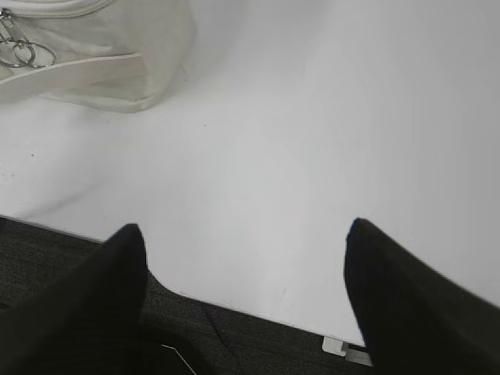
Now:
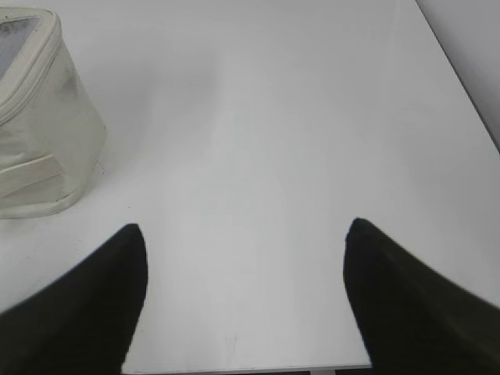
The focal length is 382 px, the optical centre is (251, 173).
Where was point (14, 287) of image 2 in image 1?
[83, 177]
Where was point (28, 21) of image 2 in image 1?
out of view
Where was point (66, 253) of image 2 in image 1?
[136, 156]
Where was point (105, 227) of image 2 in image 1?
[178, 140]
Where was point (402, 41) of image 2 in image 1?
out of view
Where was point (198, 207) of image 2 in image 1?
[275, 144]
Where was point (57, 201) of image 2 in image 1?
[136, 101]
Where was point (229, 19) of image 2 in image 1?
out of view
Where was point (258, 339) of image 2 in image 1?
[306, 299]
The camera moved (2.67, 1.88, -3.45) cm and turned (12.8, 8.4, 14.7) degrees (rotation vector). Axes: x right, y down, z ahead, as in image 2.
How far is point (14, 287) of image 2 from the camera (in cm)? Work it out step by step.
Match in image 1: (83, 177)
Lens distortion: small
Without the rotation = (83, 177) rotated by (-12.8, -8.4, -14.7) degrees = (22, 324)
Parallax in y = 324 - 287 = 37 px
Pixels from centre = 324 - 173 = 151 px
Depth = (focal length * move down - pixels from centre * move ahead) / parallax = (382 * 1.88 - 151 * (-3.45)) / 37 = (718.16 - (-520.95)) / 37 = 1239.11 / 37 = 33.5 cm
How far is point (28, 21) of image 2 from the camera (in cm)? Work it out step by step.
Match in image 1: out of view, so can't triangulate
Depth: about 32.6 cm
